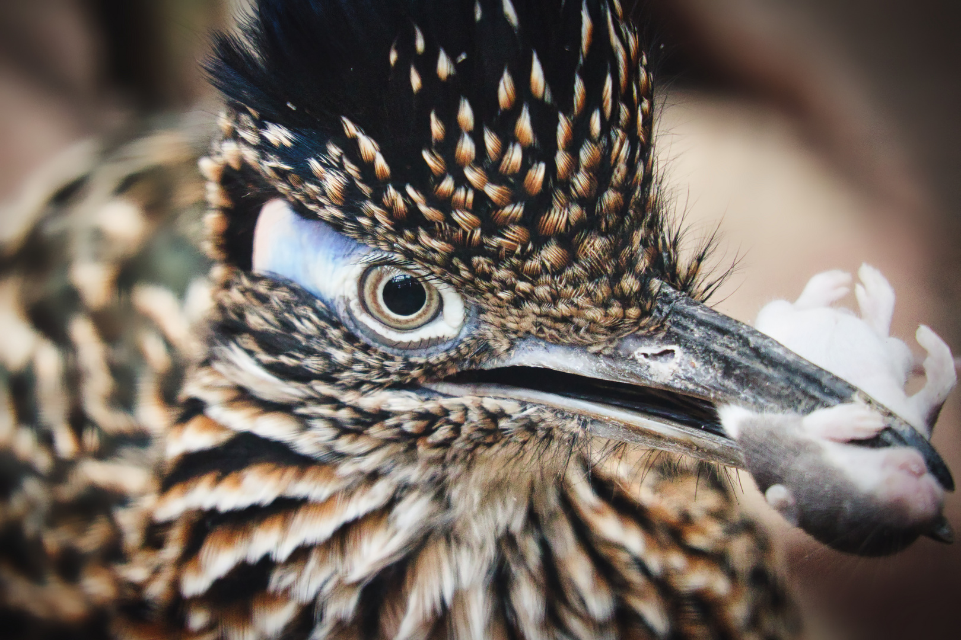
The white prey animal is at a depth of 9.4 centimetres.
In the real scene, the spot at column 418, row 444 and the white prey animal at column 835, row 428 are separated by 5.4 centimetres, point to point.
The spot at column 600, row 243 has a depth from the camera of 9.9 centimetres.
